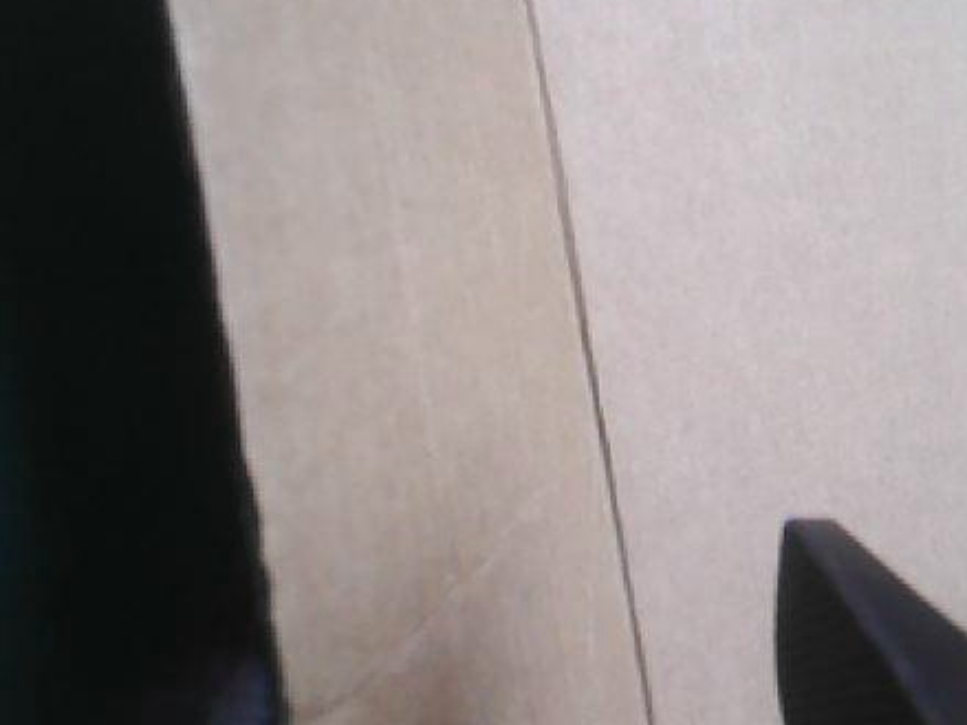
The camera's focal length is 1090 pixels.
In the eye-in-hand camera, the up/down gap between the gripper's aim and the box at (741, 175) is 21 millimeters up.
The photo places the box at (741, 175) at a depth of 223 millimeters.
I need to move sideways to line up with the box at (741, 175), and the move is 38 millimeters to the right.
